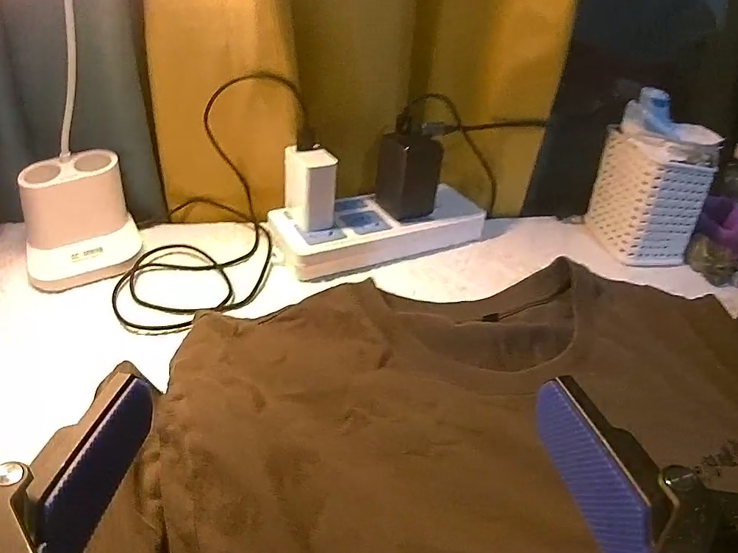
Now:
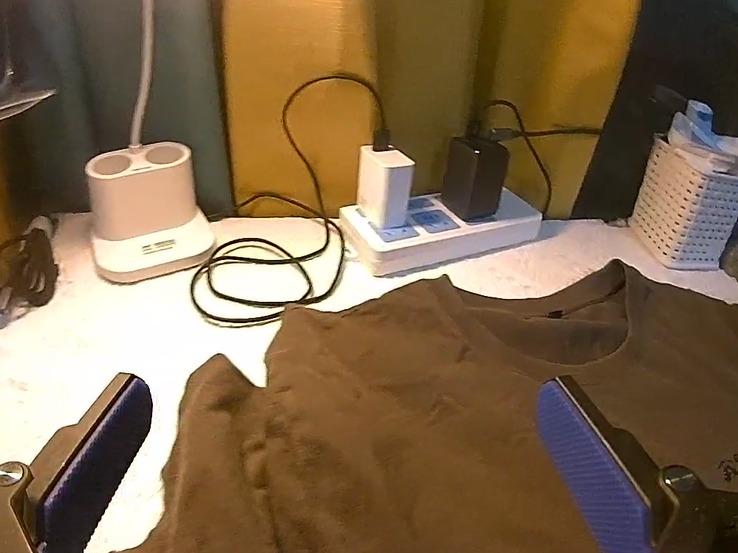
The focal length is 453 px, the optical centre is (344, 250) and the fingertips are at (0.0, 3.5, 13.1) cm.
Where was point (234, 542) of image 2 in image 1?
[116, 552]
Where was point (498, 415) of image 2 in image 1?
[418, 425]
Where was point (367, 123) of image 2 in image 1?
[291, 123]
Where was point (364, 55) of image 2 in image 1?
[282, 54]
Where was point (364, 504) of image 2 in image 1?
[252, 519]
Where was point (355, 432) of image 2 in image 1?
[252, 443]
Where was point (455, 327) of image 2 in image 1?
[377, 333]
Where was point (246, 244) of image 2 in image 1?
[172, 250]
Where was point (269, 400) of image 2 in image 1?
[163, 409]
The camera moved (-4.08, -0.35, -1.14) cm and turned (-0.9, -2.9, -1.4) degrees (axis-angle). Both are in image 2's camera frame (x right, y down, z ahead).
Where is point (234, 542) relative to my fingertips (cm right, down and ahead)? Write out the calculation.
In image 1: (116, 552)
Lens distortion: too large to triangulate
Estimated depth ≈ 14.9 cm
Right of the camera ≈ -4.4 cm
Down from the camera ≈ 11.6 cm
From the fingertips = (right, down, depth) - fingertips = (-4.4, 11.6, 14.9) - (0.0, 3.5, 13.1) = (-4.4, 8.1, 1.8) cm
Between the fingers? no
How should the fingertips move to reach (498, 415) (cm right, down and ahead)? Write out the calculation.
In image 1: (418, 425)
Lens distortion: too large to triangulate
Estimated depth ≈ 24.0 cm
Right of the camera ≈ 8.9 cm
Down from the camera ≈ 9.6 cm
From the fingertips = (right, down, depth) - fingertips = (8.9, 9.6, 24.0) - (0.0, 3.5, 13.1) = (8.9, 6.1, 10.9) cm
Between the fingers? no
